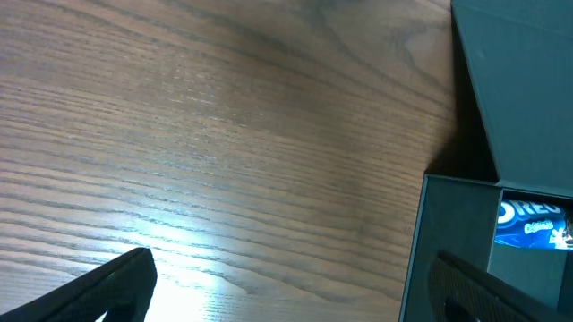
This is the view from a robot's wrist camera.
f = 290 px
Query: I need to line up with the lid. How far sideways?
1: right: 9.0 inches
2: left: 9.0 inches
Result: 1
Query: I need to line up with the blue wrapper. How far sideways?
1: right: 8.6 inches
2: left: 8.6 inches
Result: 1
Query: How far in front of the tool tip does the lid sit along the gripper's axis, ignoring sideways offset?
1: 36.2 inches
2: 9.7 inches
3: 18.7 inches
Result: 2
